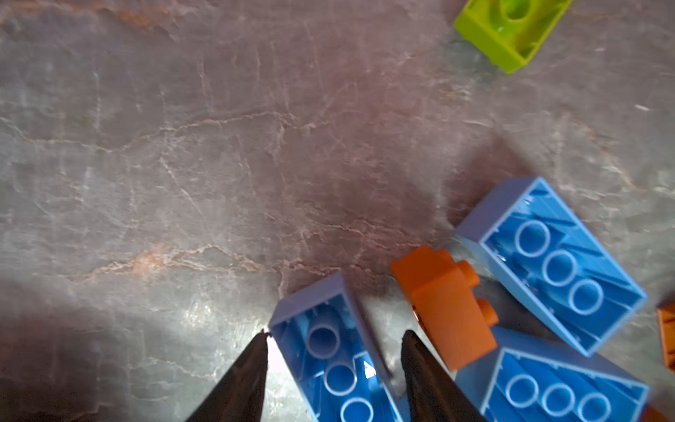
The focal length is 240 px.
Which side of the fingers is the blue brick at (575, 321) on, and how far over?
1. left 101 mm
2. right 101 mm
2
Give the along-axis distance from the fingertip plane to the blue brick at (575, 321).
6 mm
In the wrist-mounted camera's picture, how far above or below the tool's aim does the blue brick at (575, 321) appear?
up 4 mm
